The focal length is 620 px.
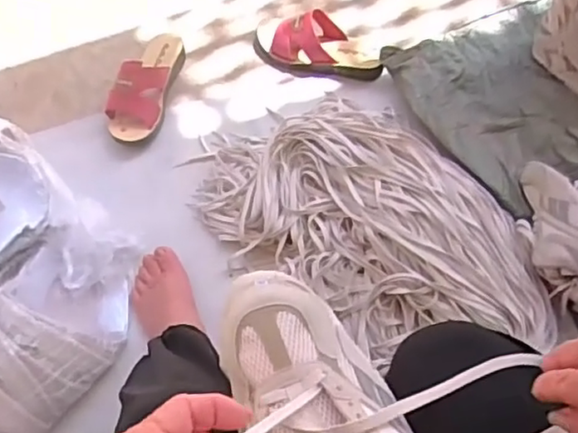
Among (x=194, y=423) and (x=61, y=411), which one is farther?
(x=61, y=411)

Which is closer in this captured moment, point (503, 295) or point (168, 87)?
point (503, 295)

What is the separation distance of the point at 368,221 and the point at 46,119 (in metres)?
0.58

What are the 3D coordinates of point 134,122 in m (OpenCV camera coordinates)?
(-0.250, -0.152, 0.996)

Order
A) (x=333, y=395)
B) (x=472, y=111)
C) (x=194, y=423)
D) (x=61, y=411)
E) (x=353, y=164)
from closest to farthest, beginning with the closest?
1. (x=194, y=423)
2. (x=333, y=395)
3. (x=61, y=411)
4. (x=353, y=164)
5. (x=472, y=111)

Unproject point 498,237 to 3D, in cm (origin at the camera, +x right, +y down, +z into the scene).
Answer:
(27.8, 2.8, 82.6)

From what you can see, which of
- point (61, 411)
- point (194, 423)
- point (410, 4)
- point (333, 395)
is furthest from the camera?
point (410, 4)

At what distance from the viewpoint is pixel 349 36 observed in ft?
3.62

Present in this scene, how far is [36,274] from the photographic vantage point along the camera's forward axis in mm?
789

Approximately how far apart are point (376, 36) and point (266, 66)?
0.672ft

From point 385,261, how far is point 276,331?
0.41 metres

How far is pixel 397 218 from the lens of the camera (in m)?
0.82

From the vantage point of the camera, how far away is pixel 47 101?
3.457 ft

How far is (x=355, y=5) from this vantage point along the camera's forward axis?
1162 millimetres

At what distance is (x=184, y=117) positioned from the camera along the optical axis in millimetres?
1035

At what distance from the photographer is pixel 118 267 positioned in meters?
0.88

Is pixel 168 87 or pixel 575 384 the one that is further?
pixel 168 87

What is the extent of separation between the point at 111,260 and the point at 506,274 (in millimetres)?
534

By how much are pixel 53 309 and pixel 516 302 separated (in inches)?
23.28

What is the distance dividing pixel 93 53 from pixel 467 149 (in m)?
0.68

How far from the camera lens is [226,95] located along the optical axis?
41.76 inches

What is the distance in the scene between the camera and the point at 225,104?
1049 millimetres

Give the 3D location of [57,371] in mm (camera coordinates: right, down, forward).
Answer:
(-277, 186, 737)
